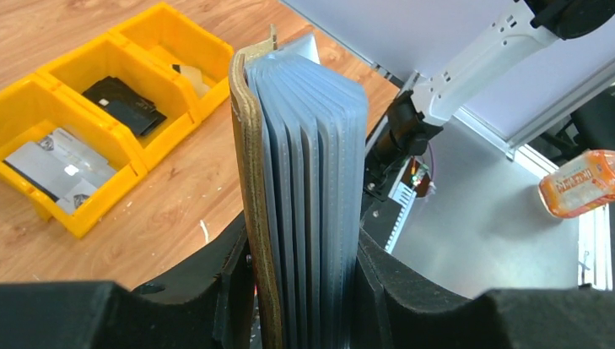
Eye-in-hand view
The estimated depth of the spot at (493, 47) from the camera is 48 centimetres.
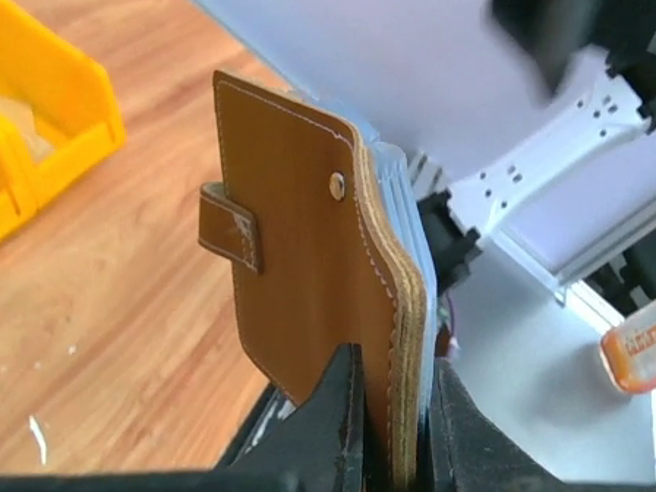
The estimated depth of the spot at (365, 50) from the camera is 88 centimetres.
